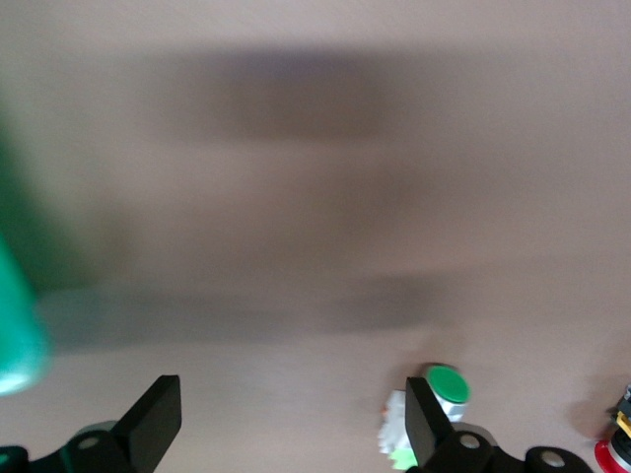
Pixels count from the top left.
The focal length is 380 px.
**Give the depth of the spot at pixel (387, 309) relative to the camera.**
20.4 cm.

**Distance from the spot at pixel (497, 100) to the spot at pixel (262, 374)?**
18.5 cm.

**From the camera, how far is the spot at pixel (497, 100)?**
15.2 cm.

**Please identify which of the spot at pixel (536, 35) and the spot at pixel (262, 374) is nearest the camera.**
The spot at pixel (536, 35).

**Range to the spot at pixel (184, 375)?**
22.0 cm.

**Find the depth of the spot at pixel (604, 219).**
18.3 cm.

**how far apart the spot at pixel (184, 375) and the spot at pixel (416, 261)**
14.6 cm.

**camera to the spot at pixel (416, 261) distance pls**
18.8 cm.

